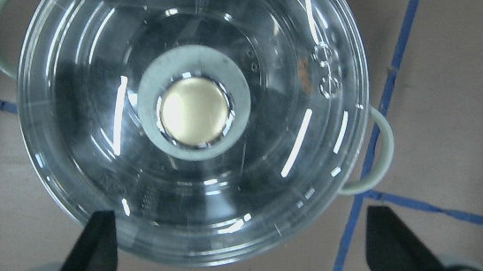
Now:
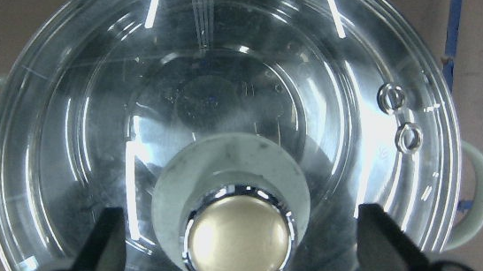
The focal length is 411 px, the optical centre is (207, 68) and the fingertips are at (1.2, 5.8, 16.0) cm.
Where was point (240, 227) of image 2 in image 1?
[197, 99]
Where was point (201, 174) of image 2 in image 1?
[179, 70]
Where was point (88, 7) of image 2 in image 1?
out of view
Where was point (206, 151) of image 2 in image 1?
[185, 55]
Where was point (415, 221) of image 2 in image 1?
[327, 149]
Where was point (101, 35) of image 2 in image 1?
out of view
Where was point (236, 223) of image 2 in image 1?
[195, 96]
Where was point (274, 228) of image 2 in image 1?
[220, 106]
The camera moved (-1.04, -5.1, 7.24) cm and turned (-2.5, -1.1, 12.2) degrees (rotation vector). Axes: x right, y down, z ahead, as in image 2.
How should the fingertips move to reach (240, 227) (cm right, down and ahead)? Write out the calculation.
Same point in image 1: (197, 99)
Lens distortion: small
Corrected for the turn = (197, 99) rotated by (2.5, 1.1, -12.2) degrees = (210, 82)
Shift in y = 82 - 227 = -145 px
Pixels from centre = 82 - 68 = 14 px
Depth = (focal length * move down - pixels from centre * move ahead) / shift = (411 * (-5.1) - 14 * 7.24) / (-145) = (-2096.1 - 101.36) / (-145) = -2197.46 / (-145) = 15.2 cm
Right of the camera = (x - centre x) * depth / focal length = (240 - 207) * 15.2 / 411 = 1.2 cm
Down from the camera = (y - centre y) * depth / focal length = (227 - 68) * 15.2 / 411 = 5.9 cm
Offset = (right, down, depth) - fingertips = (1.2, 5.9, 15.2) - (1.2, 5.8, 16.0) = (0.0, 0.1, -0.8) cm
Would the fingertips close on that exact spot? yes
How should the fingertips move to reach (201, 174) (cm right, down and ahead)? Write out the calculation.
Same point in image 1: (179, 70)
Lens distortion: small
Corrected for the turn = (179, 70) rotated by (2.5, 1.1, -12.2) degrees = (186, 57)
Shift in y = 57 - 174 = -117 px
Pixels from centre = 57 - 68 = -11 px
Depth = (focal length * move down - pixels from centre * move ahead) / shift = (411 * (-5.1) - (-11) * 7.24) / (-117) = (-2096.1 - (-79.64)) / (-117) = -2016.46 / (-117) = 17.2 cm
Right of the camera = (x - centre x) * depth / focal length = (201 - 207) * 17.2 / 411 = -0.3 cm
Down from the camera = (y - centre y) * depth / focal length = (174 - 68) * 17.2 / 411 = 4.4 cm
Offset = (right, down, depth) - fingertips = (-0.3, 4.4, 17.2) - (1.2, 5.8, 16.0) = (-1.5, -1.4, 1.2) cm
Would the fingertips close on that exact spot? maybe
